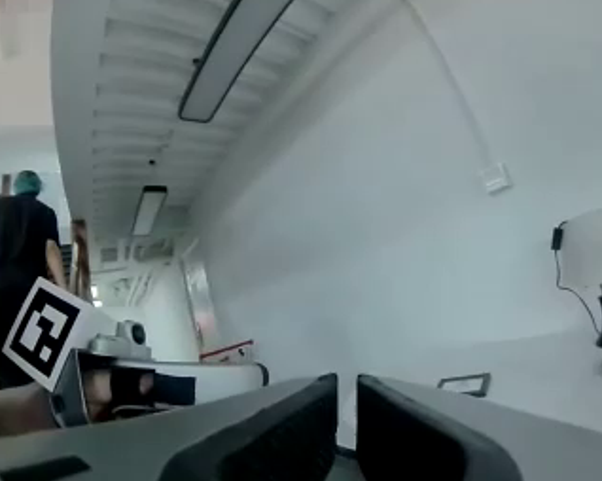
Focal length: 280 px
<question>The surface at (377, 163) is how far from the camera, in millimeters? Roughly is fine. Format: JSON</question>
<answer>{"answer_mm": 1240}</answer>
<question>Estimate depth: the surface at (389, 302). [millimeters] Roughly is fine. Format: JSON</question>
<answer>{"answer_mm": 1254}</answer>
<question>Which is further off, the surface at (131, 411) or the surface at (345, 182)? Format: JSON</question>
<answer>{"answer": "surface at (345, 182)"}</answer>
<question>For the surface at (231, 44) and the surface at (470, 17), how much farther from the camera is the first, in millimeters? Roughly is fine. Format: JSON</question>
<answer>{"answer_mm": 311}</answer>
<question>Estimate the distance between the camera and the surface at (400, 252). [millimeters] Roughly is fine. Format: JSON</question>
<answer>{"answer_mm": 1180}</answer>
